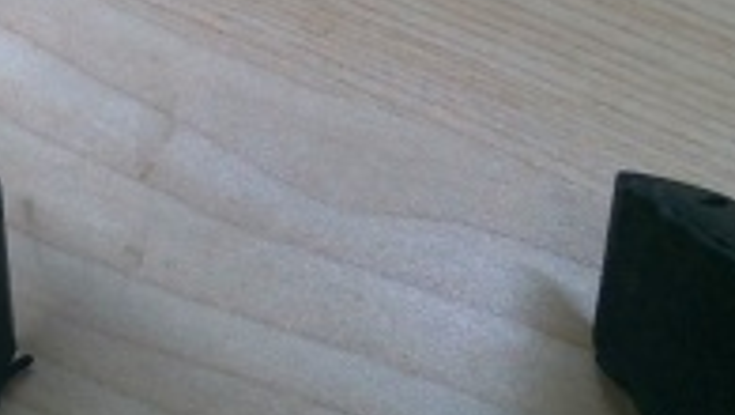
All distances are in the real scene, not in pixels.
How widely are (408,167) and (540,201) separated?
0.019 meters

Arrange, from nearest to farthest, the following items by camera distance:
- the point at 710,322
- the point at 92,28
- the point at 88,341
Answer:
the point at 710,322
the point at 88,341
the point at 92,28

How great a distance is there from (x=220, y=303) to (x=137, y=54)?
0.139 ft

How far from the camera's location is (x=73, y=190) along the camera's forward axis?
0.360 ft

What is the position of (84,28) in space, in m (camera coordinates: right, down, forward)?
(-0.044, -0.028, 0.122)

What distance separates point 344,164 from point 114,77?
0.121 ft

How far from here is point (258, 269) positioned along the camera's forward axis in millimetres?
109

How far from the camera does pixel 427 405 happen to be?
104 millimetres

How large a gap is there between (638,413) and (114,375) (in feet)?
0.212

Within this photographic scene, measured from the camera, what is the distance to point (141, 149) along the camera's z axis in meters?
0.114

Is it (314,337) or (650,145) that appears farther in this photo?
(650,145)

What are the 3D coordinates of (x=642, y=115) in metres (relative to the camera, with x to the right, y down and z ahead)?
(0.040, -0.014, 0.129)

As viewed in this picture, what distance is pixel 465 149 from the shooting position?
12.2cm

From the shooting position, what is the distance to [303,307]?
0.107 meters

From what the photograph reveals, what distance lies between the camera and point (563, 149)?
4.89 inches

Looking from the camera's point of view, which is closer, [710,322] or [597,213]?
[710,322]

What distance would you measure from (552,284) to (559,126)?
25 millimetres

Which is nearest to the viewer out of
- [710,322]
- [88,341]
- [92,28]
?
[710,322]

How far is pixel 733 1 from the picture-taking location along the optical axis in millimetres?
142

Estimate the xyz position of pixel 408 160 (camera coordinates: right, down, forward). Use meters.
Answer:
(0.005, -0.007, 0.120)

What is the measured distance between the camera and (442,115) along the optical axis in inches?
4.88

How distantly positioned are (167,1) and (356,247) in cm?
5.0

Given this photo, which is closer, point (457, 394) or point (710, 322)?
point (710, 322)
